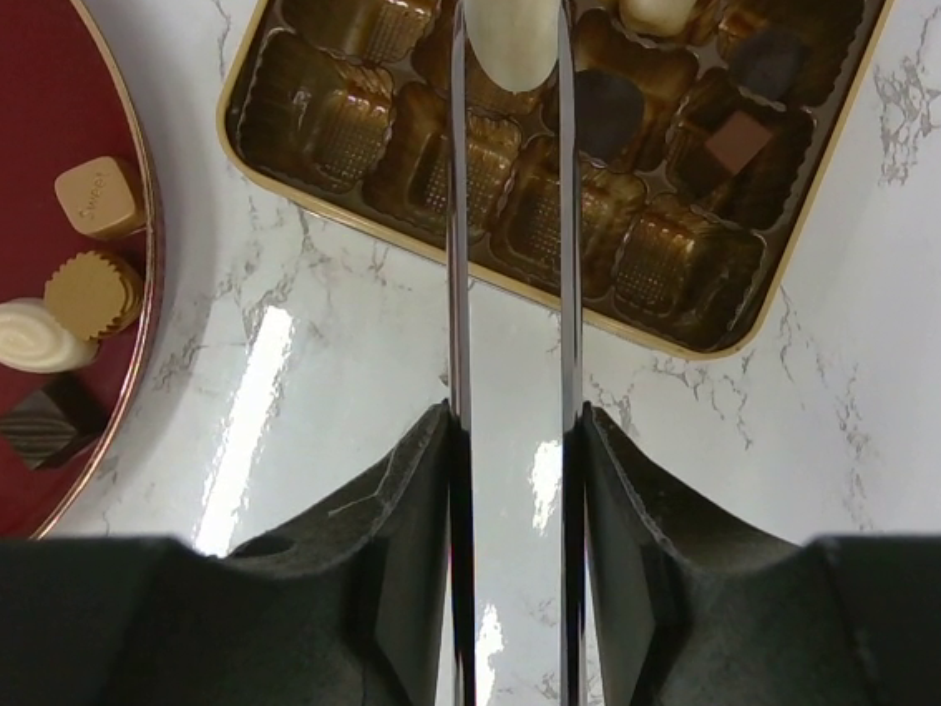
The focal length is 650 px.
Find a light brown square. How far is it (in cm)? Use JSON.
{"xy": [102, 196], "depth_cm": 23.2}
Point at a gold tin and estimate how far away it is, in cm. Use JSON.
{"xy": [337, 90], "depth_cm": 24.0}
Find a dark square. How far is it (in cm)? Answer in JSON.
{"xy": [45, 421], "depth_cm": 22.9}
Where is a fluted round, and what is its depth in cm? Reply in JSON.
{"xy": [95, 288], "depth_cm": 22.5}
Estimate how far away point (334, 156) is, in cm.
24.4
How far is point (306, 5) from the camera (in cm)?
20.5
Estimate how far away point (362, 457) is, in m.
0.257
